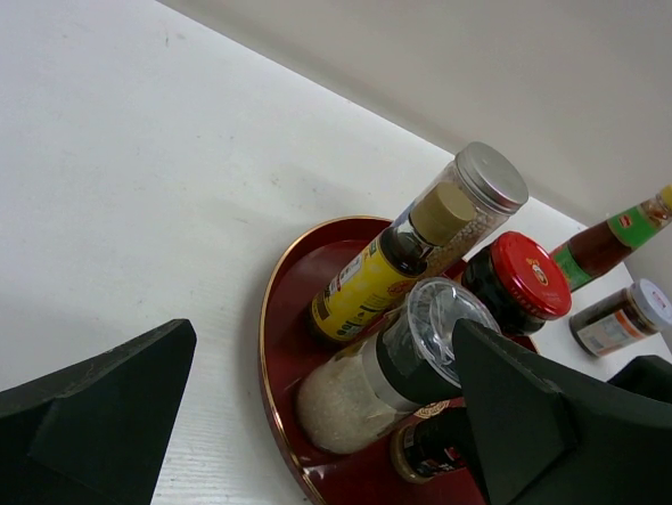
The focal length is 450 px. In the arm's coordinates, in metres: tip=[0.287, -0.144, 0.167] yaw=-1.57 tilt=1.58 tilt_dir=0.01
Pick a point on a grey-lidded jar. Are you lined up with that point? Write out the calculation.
Grey-lidded jar: at (482, 173)
Spot straight below the gripper: (185, 459)
Gap right in the picture ≈ 0.115 m
Gap up in the picture ≈ 0.160 m
Picture right, in the arm's axes = (cos(yaw), sin(yaw)) = (cos(-1.57), sin(-1.57)) = (0.001, -1.000)
Picture up, in the arm's axes = (-sin(yaw), cos(yaw)) = (1.000, 0.001)
Move = gap right · picture right + gap up · picture up = 0.115 · (0.001, -1.000) + 0.160 · (1.000, 0.001) = (0.160, -0.115) m
Goal = tip + move = (0.287, -0.144) + (0.160, -0.115) = (0.447, -0.259) m
Distance to move = √(0.160² + (-0.115)²) = 0.197 m
Lined up (within 0.02 m)? 0.197 ≥ 0.02, so no
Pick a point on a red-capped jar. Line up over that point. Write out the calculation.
Red-capped jar: at (511, 274)
Spot straight below the gripper: (185, 459)
Gap right in the picture ≈ 0.138 m
Gap up in the picture ≈ 0.094 m
Picture right, in the arm's axes = (cos(yaw), sin(yaw)) = (cos(-1.57), sin(-1.57)) = (0.001, -1.000)
Picture up, in the arm's axes = (-sin(yaw), cos(yaw)) = (1.000, 0.001)
Move = gap right · picture right + gap up · picture up = 0.138 · (0.001, -1.000) + 0.094 · (1.000, 0.001) = (0.094, -0.138) m
Goal = tip + move = (0.287, -0.144) + (0.094, -0.138) = (0.381, -0.282) m
Distance to move = √(0.094² + (-0.138)²) = 0.167 m
Already lined up (within 0.02 m)? 0.167 ≥ 0.02, so no
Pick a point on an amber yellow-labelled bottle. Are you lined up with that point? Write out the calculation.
Amber yellow-labelled bottle: at (387, 267)
Spot straight below the gripper: (185, 459)
Gap right in the picture ≈ 0.070 m
Gap up in the picture ≈ 0.096 m
Picture right, in the arm's axes = (cos(yaw), sin(yaw)) = (cos(-1.57), sin(-1.57)) = (0.001, -1.000)
Picture up, in the arm's axes = (-sin(yaw), cos(yaw)) = (1.000, 0.001)
Move = gap right · picture right + gap up · picture up = 0.070 · (0.001, -1.000) + 0.096 · (1.000, 0.001) = (0.096, -0.070) m
Goal = tip + move = (0.287, -0.144) + (0.096, -0.070) = (0.383, -0.214) m
Distance to move = √(0.096² + (-0.070)²) = 0.119 m
Lined up (within 0.02 m)? 0.119 ≥ 0.02, so no
